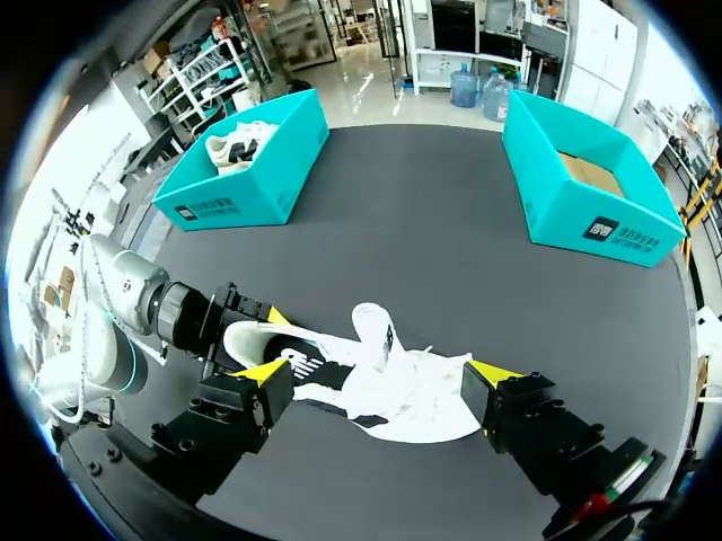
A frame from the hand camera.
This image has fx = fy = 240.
> Depth of the surface at 235,234 from the viewer, in centimeters? Number only.
41.6
> Can you tell how far the surface at 334,240 is from the camera, in centimeters? Number only.
36.9
> Judge whether the surface at 526,379 lies more than 16 cm away from the camera. (Y/N)
N
